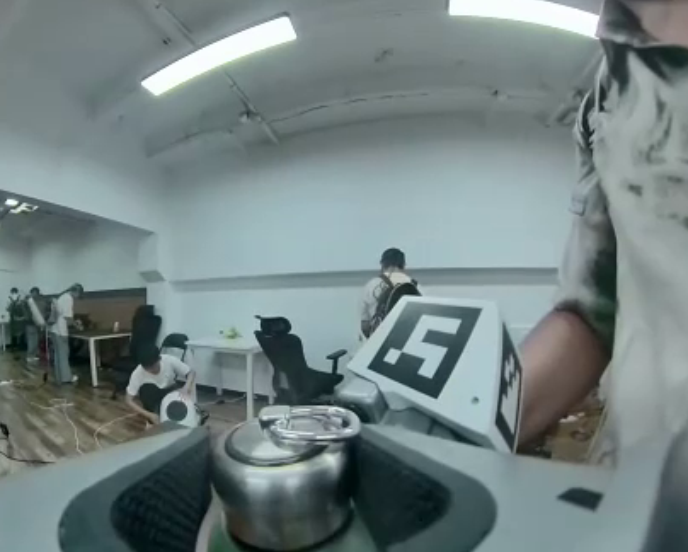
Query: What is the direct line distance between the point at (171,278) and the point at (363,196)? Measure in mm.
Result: 2549 millimetres
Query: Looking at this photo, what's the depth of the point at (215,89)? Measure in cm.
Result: 208.8 centimetres
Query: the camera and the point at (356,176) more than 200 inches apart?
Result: nope
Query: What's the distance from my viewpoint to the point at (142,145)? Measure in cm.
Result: 248.1 centimetres
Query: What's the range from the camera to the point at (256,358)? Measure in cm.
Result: 271.7 centimetres
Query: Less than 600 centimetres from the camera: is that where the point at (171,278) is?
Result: yep
